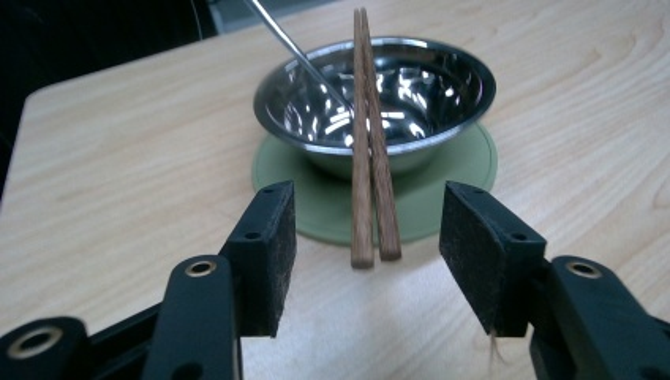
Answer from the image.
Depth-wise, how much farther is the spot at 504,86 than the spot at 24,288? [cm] ~9.4 cm
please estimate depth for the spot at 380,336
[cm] ~14.7 cm
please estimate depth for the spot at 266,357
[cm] ~14.6 cm
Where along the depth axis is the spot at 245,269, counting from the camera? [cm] ~7.3 cm
